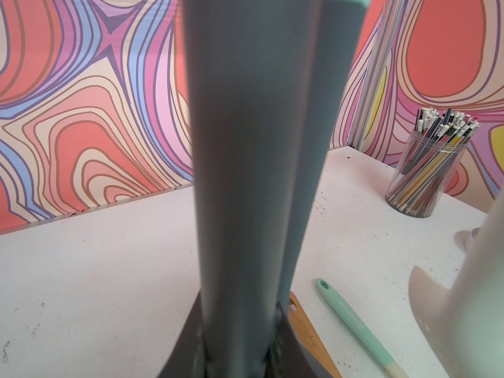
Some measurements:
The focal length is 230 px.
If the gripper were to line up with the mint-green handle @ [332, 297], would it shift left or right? right
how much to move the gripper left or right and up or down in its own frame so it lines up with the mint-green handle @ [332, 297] 14cm right and 20cm down
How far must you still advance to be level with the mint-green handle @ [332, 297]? approx. 14cm
